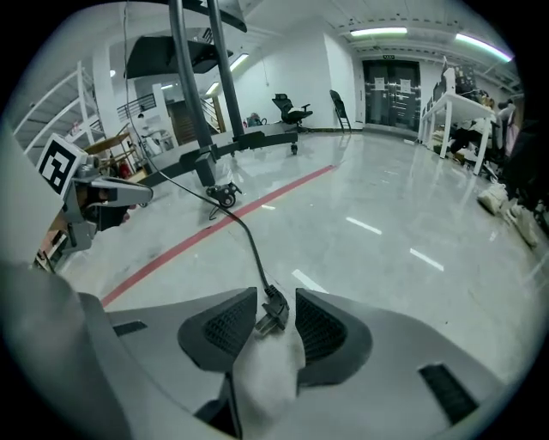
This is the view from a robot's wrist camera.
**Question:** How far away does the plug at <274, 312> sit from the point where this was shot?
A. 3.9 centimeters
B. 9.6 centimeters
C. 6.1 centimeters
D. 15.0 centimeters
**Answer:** B.

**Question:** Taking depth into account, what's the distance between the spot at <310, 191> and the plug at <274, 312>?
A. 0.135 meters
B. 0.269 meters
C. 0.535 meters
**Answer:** B.

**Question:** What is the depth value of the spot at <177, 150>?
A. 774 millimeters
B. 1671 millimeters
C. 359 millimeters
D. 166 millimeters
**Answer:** B.

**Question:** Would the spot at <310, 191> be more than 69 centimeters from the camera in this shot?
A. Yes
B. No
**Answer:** B.

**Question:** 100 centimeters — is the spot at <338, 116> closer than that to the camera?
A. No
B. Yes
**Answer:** A.

